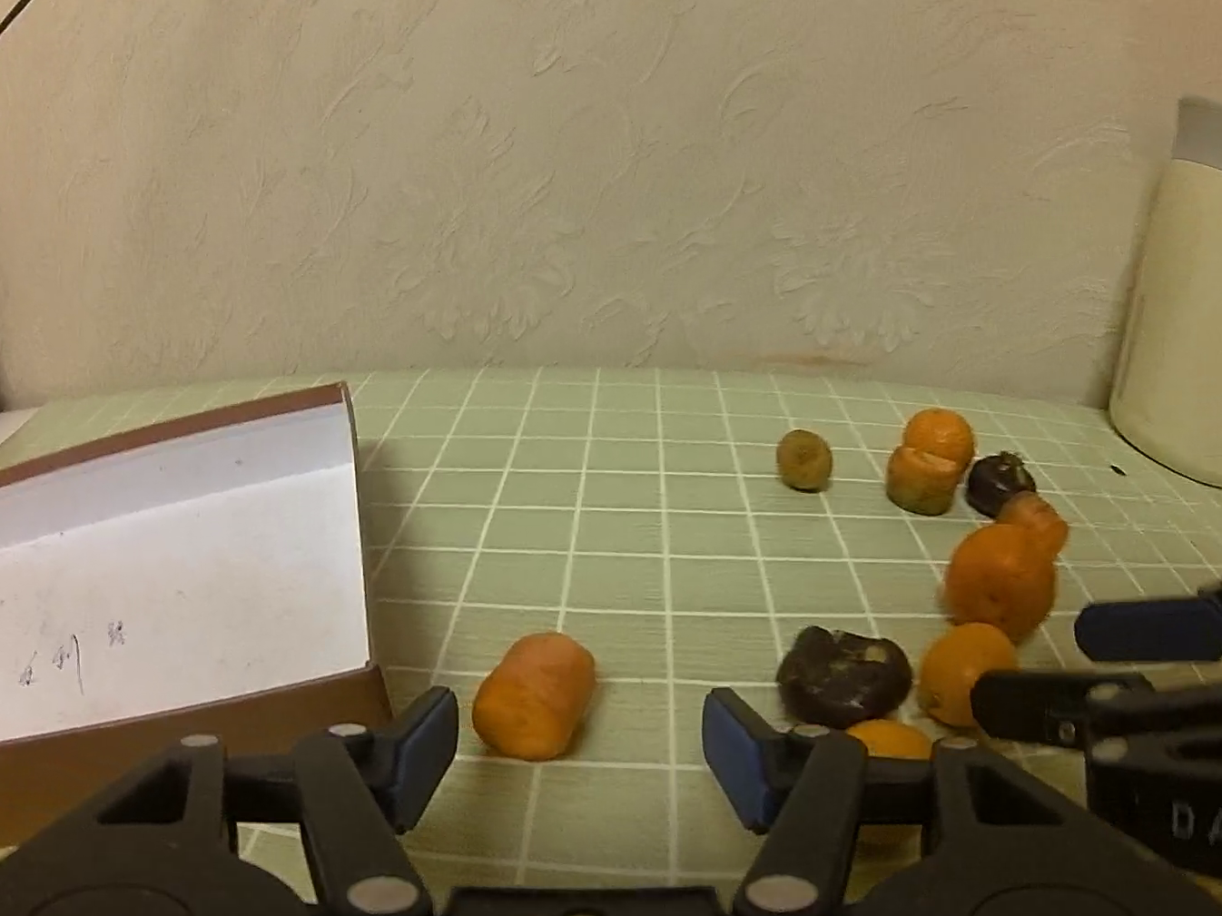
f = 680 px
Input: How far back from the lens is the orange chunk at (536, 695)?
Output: approximately 18 cm
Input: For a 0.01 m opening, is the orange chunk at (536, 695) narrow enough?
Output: no
